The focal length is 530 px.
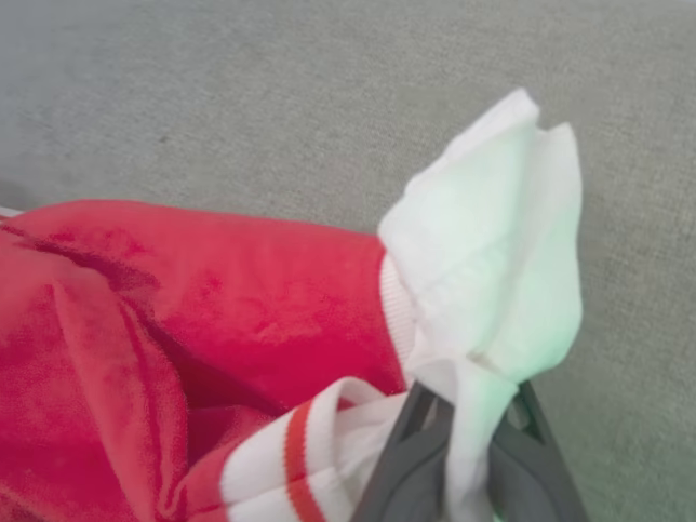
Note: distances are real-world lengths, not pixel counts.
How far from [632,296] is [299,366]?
102 millimetres

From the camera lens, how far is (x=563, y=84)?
209 millimetres

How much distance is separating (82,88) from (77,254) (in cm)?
16.0

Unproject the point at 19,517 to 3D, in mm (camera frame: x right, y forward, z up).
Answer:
(-80, 150, -64)

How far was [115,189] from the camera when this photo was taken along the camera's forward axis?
0.254 m

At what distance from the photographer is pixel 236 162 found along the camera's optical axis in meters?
0.239

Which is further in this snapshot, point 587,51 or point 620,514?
point 587,51

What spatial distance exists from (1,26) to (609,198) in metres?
0.379

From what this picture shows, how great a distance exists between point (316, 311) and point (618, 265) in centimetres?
9.7

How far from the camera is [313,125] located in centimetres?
23.6

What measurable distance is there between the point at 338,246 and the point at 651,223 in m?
0.104

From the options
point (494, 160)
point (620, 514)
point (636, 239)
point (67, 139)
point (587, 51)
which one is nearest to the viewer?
point (494, 160)

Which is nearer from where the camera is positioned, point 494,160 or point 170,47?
point 494,160

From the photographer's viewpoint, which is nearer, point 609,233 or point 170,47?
point 609,233

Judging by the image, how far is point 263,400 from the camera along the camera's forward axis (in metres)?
0.150

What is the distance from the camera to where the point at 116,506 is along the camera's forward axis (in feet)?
0.444

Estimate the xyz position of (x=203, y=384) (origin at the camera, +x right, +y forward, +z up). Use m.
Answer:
(-0.037, 0.153, -0.033)

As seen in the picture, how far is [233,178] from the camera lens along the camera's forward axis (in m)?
0.234

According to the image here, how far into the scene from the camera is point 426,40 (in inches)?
9.76

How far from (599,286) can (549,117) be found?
0.077 m

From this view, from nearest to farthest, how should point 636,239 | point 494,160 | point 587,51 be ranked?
point 494,160 < point 636,239 < point 587,51

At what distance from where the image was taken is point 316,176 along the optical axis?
0.221 m

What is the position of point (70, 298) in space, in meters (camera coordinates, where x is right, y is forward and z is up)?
(-0.066, 0.147, -0.009)
